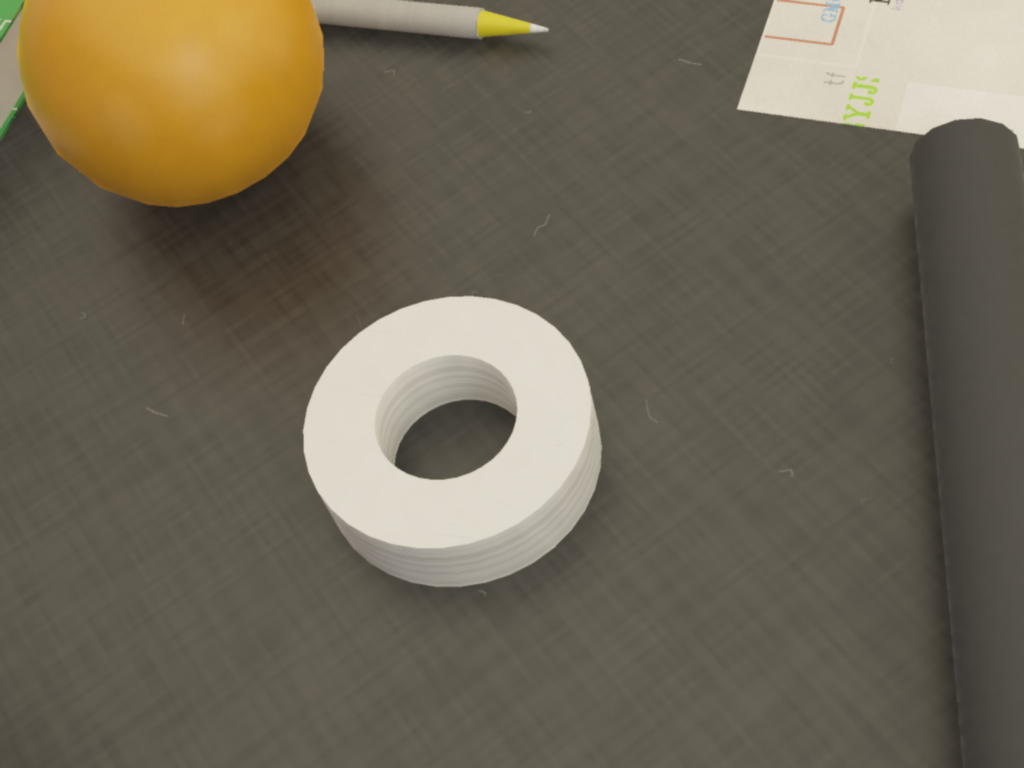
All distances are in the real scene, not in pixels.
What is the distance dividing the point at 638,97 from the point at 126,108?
13.2 cm

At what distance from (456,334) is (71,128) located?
107 mm

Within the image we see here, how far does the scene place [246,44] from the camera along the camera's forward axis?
355mm

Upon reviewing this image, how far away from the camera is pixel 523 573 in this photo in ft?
1.08

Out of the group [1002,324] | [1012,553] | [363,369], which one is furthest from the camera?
[363,369]

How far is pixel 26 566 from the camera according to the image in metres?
0.35

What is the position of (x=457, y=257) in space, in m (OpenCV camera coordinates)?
(-0.014, -0.032, 0.379)

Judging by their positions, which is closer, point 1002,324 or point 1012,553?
point 1012,553

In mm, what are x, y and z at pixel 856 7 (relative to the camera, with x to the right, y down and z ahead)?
(91, -100, 401)

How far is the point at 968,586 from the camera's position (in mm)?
288

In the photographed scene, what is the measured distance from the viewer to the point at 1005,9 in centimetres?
39.2

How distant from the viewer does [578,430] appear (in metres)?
0.32

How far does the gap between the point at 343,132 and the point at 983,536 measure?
0.20 m

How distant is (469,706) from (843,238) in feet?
0.47

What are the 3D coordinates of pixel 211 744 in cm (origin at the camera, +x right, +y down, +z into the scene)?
(-6.3, 7.6, 31.9)

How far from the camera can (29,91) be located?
366mm

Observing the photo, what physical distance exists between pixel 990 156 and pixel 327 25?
0.633ft

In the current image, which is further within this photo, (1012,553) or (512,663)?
(512,663)

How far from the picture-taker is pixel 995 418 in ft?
0.99

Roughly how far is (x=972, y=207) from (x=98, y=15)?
202mm

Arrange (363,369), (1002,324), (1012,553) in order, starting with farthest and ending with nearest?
1. (363,369)
2. (1002,324)
3. (1012,553)

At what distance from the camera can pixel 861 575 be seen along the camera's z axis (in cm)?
31.5
